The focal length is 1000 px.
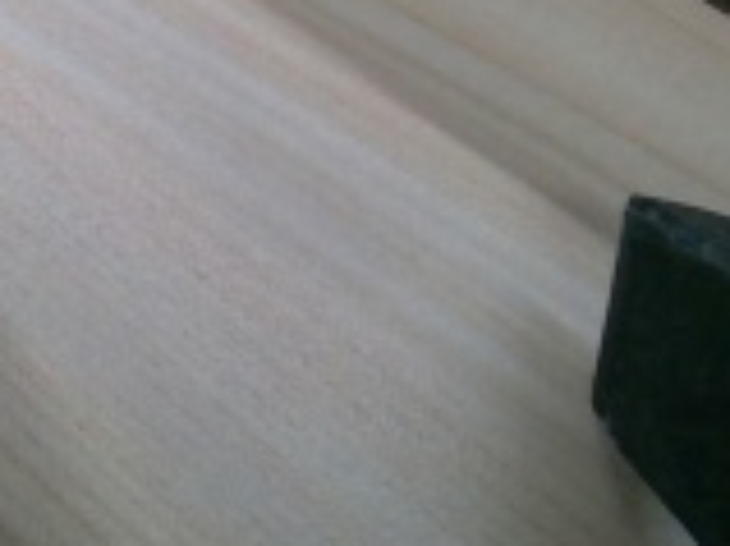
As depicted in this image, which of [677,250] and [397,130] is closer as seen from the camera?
[677,250]

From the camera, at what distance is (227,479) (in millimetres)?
103

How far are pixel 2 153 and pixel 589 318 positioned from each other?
69mm

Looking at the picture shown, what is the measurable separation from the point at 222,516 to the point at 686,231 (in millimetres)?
50

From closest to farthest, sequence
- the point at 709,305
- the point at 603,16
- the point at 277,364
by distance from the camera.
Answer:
1. the point at 709,305
2. the point at 277,364
3. the point at 603,16

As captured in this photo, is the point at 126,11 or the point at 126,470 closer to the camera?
the point at 126,470

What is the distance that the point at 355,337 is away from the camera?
0.367 feet

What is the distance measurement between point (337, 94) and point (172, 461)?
0.050 metres

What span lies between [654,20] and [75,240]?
3.16 inches

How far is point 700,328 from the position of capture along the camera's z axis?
0.086m

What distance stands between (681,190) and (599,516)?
4.1cm

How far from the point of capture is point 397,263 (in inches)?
4.58

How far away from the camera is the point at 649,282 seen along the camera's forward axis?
90mm

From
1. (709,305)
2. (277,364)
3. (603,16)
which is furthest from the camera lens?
(603,16)

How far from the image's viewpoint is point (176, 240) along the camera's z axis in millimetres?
112

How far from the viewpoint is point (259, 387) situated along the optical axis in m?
0.107

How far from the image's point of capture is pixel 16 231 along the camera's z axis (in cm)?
10.9

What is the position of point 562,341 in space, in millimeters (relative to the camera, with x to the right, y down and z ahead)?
(20, 7, 117)

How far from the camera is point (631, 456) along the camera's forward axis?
106mm

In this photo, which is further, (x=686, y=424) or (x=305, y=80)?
(x=305, y=80)

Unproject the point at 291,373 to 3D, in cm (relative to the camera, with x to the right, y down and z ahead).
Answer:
(-0.8, 1.1, 10.8)

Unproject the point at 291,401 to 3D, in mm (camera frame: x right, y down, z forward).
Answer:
(-8, 13, 107)

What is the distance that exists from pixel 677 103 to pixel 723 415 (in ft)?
0.194
